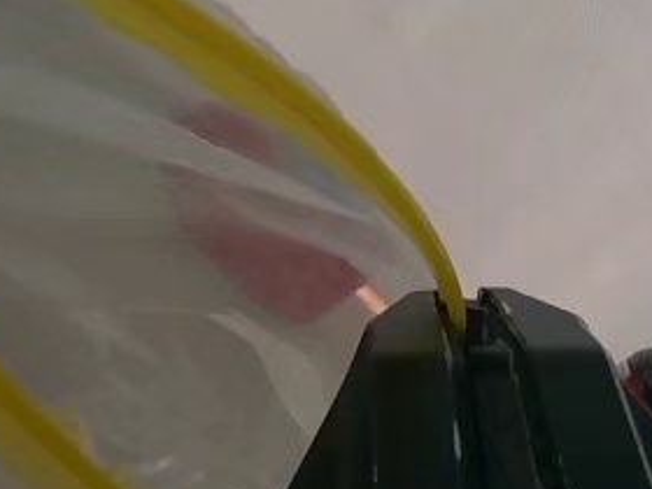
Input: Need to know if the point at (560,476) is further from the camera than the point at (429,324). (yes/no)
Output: no
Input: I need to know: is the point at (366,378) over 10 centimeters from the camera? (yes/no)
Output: no
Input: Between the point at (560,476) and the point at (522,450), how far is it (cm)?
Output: 0.5
